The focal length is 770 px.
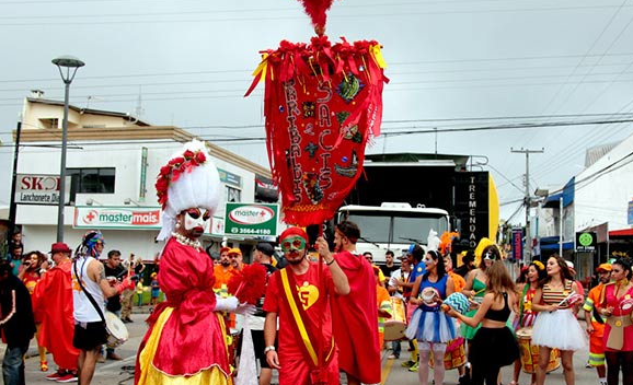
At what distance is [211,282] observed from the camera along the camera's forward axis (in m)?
5.43

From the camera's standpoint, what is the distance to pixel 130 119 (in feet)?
154

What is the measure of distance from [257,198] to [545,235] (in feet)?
106

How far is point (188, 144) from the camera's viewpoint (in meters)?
5.88

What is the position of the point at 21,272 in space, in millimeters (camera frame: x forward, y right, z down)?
(14353, -5527, 1508)

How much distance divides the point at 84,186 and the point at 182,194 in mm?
33563

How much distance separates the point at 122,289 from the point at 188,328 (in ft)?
14.4

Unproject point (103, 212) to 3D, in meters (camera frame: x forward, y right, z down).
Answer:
(35.97, -9.98, 0.95)

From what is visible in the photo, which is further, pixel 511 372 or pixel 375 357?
pixel 511 372

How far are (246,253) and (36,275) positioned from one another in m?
29.0

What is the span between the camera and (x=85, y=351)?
8.54 meters

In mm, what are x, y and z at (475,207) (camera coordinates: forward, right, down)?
(17248, 3584, 333)

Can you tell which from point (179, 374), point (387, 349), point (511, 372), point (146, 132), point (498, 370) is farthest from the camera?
point (146, 132)

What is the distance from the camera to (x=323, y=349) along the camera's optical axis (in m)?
5.57

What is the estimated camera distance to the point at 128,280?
9.47m

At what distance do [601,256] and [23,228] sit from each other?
2821cm

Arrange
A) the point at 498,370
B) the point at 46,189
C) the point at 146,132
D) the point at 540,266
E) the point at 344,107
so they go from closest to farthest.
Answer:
the point at 344,107
the point at 498,370
the point at 540,266
the point at 46,189
the point at 146,132

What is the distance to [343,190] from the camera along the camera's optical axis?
6029 millimetres

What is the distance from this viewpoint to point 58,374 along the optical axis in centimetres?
1092

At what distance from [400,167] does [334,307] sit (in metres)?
10.6

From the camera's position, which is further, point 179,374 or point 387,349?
point 387,349

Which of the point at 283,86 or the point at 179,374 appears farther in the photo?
the point at 283,86

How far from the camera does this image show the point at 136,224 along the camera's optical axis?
3519 cm
